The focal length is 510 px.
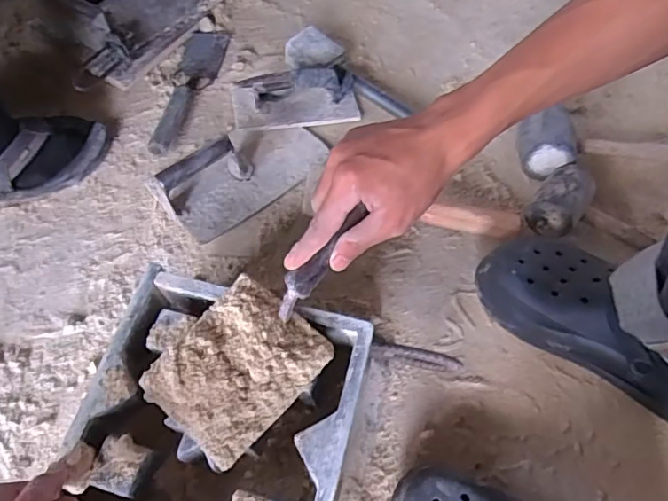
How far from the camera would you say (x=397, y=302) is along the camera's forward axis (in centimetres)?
61.1

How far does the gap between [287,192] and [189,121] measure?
0.202 meters

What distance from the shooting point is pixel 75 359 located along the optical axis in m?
0.576

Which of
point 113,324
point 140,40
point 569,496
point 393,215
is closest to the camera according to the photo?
point 393,215

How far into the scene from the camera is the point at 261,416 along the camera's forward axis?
16.28 inches

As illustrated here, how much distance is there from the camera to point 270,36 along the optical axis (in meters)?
0.843

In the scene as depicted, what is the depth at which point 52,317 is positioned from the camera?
60.7 cm

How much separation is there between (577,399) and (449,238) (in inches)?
8.99

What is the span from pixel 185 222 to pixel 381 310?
0.270 m

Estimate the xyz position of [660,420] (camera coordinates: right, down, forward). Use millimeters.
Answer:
(324, 170, 534)

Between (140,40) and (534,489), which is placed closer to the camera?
(534,489)

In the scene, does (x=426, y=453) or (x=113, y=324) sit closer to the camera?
(x=426, y=453)

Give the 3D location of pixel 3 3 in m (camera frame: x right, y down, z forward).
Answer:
(-0.591, -0.441, 0.888)

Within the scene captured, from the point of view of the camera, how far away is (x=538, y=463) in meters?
0.516

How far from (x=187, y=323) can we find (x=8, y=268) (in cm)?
34.3

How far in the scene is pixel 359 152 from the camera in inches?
14.66

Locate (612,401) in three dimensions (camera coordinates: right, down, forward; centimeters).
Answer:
(28.5, 15.5, 54.7)

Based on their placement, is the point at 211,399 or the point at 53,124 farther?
the point at 53,124

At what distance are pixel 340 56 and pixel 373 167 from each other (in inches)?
19.05

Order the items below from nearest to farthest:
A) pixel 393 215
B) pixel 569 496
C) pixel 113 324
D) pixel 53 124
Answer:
pixel 393 215 → pixel 569 496 → pixel 113 324 → pixel 53 124

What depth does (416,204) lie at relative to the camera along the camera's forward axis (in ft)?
1.212

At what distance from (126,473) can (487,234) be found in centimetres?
47.4

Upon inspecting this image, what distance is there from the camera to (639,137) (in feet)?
2.534
